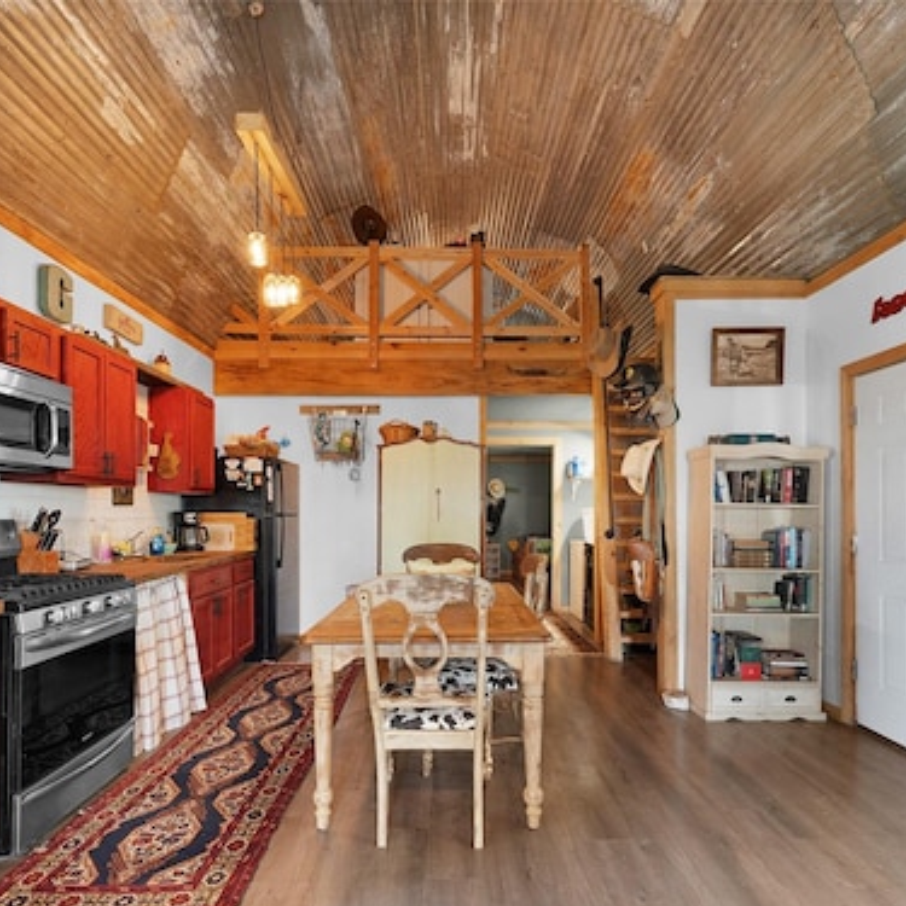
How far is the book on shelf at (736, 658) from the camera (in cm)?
360.5
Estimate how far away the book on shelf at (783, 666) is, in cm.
359.8
